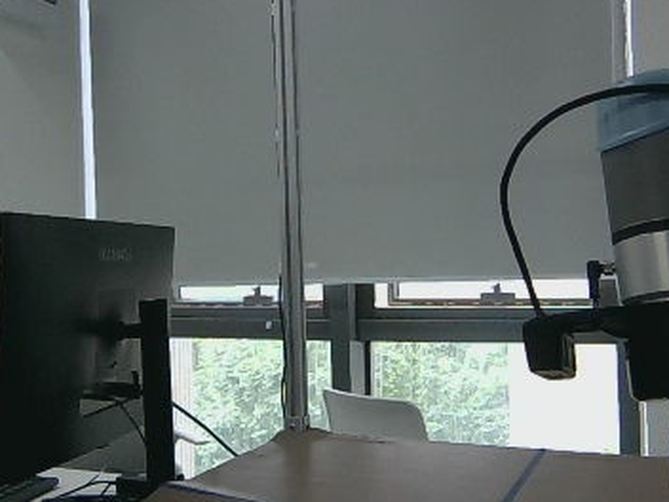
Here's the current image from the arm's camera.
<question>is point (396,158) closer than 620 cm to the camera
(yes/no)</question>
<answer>Yes.</answer>
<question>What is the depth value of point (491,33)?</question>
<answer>260.0 cm.</answer>
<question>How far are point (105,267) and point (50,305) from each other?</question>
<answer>16.8 cm.</answer>
